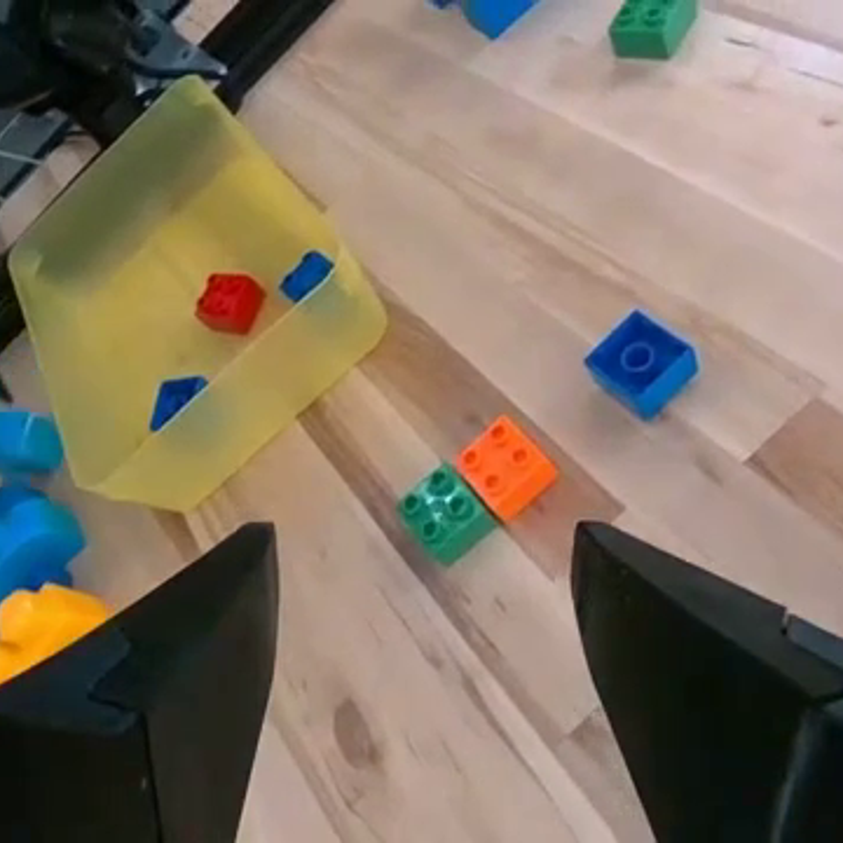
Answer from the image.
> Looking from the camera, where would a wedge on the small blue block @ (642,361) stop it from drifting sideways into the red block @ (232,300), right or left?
left
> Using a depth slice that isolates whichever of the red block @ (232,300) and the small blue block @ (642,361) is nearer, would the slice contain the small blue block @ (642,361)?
yes
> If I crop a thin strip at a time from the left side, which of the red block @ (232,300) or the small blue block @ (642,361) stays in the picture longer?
the small blue block
